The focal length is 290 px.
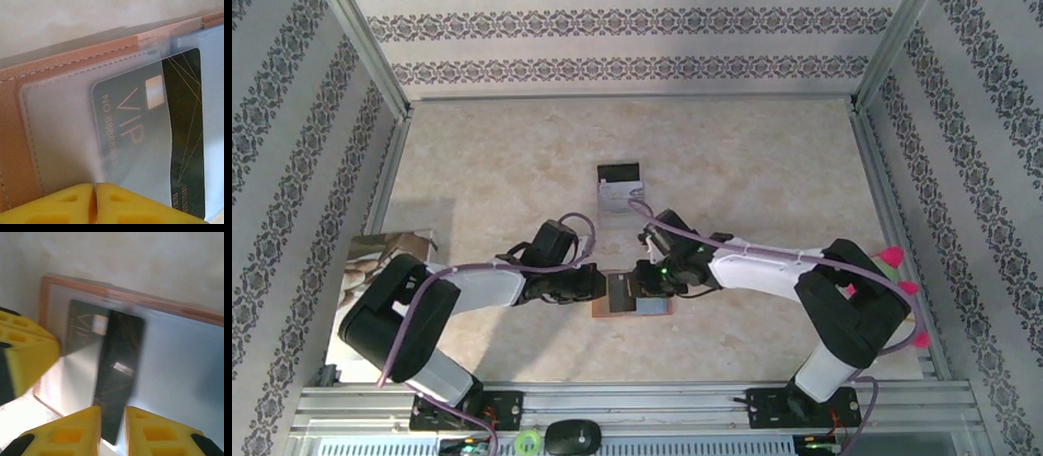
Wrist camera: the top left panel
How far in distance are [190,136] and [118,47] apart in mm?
56

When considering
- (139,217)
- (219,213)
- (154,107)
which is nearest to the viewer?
(139,217)

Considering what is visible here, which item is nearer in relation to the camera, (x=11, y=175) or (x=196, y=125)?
(x=11, y=175)

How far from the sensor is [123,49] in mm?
98

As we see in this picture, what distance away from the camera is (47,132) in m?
0.084

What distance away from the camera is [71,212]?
0.236 feet

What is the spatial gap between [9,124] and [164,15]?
0.073 metres

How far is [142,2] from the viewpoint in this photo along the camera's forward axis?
0.335 feet

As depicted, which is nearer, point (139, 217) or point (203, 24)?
point (139, 217)

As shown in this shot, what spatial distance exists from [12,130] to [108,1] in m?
0.051

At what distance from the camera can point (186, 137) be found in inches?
5.00

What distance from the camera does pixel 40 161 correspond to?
0.085 m

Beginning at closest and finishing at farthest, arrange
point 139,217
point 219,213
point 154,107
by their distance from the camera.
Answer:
point 139,217
point 154,107
point 219,213

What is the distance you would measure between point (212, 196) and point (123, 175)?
0.066 metres

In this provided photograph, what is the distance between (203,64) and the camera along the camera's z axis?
12.7 cm

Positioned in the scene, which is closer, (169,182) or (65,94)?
(65,94)

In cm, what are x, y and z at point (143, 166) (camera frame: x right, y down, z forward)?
(1.2, 2.1, 11.3)

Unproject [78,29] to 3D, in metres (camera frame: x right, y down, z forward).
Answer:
(-0.010, -0.025, 0.086)

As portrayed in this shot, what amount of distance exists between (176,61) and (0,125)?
7.3cm

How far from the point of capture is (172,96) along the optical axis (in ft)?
0.383

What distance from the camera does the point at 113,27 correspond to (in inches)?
3.75

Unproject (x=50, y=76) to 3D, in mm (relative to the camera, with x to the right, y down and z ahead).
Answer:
(-18, -10, 82)

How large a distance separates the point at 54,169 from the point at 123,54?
45 mm
